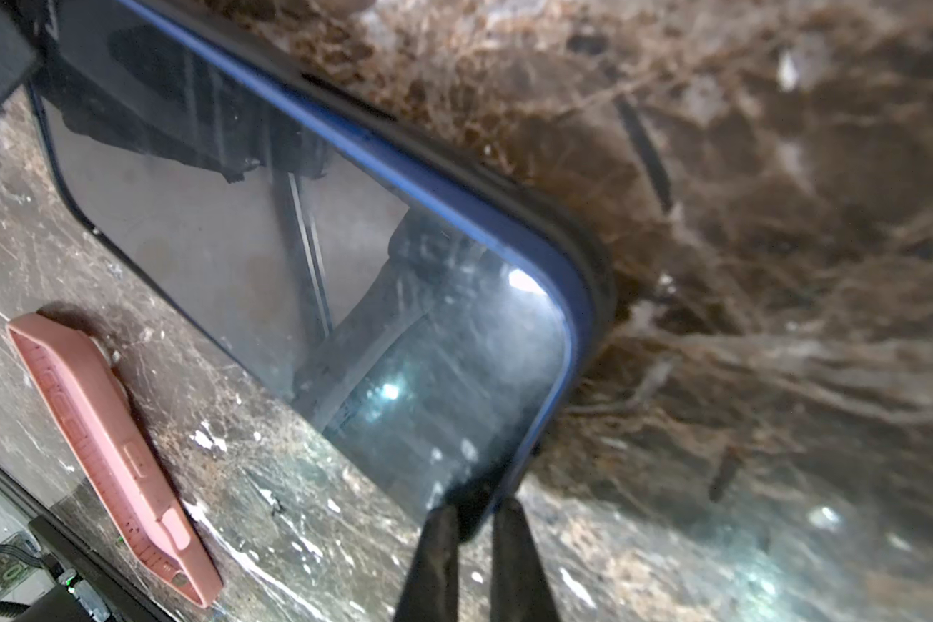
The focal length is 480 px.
To bring the pink case at (84,395) to the phone at (337,264), should the robot move it toward the left or the right side of the image?
Answer: Right
moving the gripper 170 millimeters forward: do the fingertips end up past the pink case at (84,395)? Return a boolean.
Answer: True
For the phone at (337,264) to reach the pink case at (84,395), which vertical direction in the image does it need to move?
Answer: Down
Does sliding the pink case at (84,395) across to the phone at (337,264) bring it closer to the camera or take it farther from the camera?
Answer: Closer
